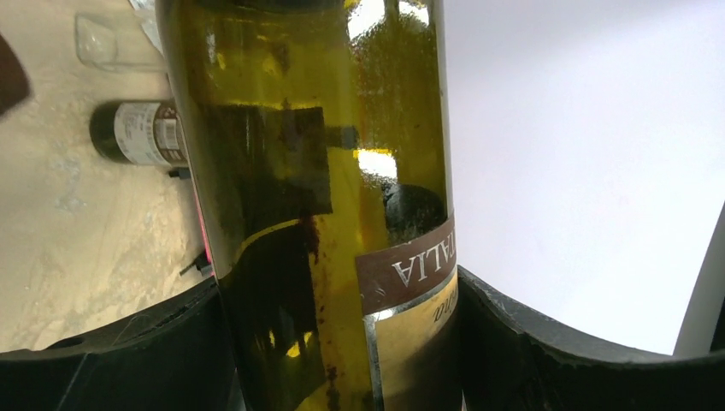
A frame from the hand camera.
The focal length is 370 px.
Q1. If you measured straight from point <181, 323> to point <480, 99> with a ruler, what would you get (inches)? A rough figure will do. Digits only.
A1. 27

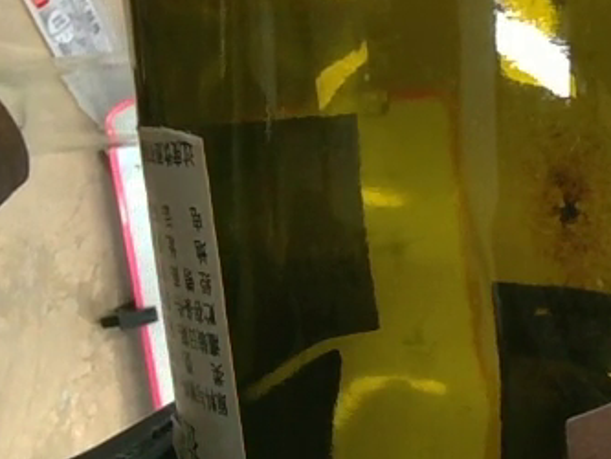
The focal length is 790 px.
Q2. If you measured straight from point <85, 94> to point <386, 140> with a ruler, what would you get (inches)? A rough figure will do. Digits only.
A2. 24

